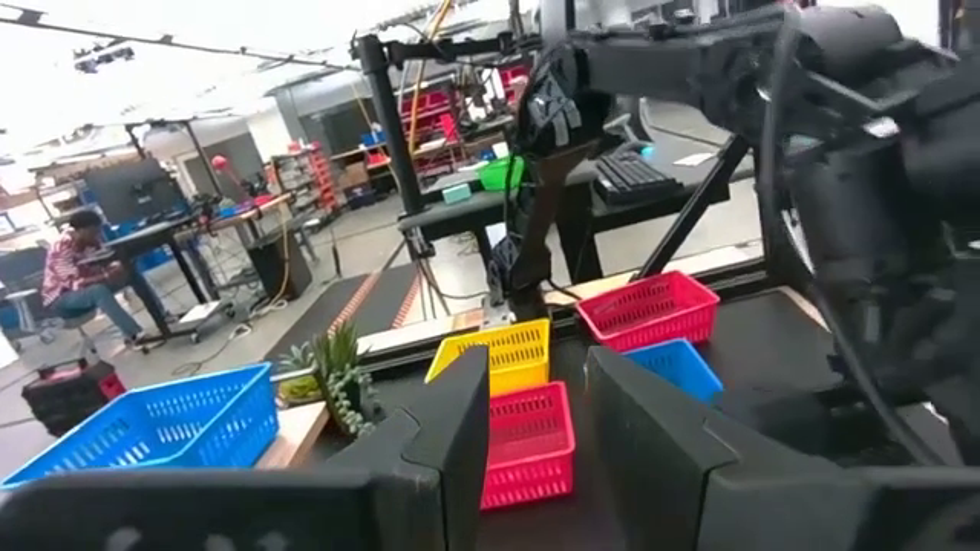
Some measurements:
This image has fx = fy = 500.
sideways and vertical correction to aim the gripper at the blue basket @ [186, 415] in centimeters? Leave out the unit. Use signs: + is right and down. [-27.3, 19.5]
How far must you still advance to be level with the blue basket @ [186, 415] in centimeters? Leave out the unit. 25.6
